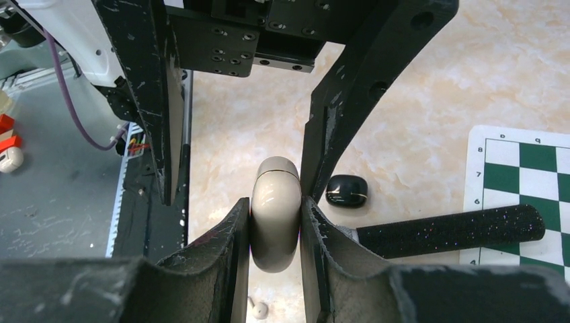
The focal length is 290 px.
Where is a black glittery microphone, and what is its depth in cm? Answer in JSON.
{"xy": [509, 225], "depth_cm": 29.7}
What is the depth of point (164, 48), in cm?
10.8
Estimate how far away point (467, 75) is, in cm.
44.0
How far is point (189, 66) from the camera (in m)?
0.17
